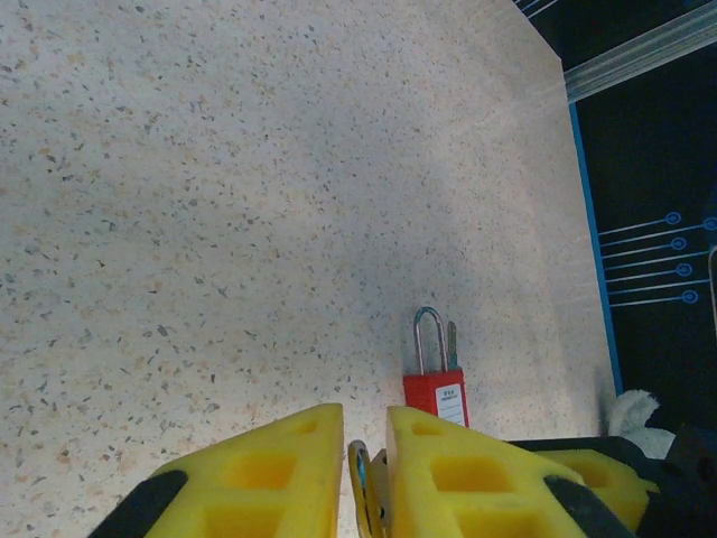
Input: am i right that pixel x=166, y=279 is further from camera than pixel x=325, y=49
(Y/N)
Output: N
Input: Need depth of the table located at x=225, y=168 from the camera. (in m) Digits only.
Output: 0.21
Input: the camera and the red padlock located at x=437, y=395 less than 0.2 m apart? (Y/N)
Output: N
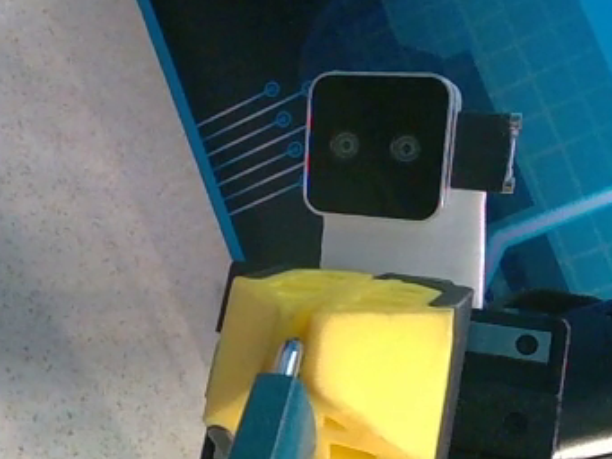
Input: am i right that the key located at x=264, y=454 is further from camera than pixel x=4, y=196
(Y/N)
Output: N
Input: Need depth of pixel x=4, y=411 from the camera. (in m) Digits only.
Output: 0.33
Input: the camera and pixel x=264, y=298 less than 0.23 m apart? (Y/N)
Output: Y
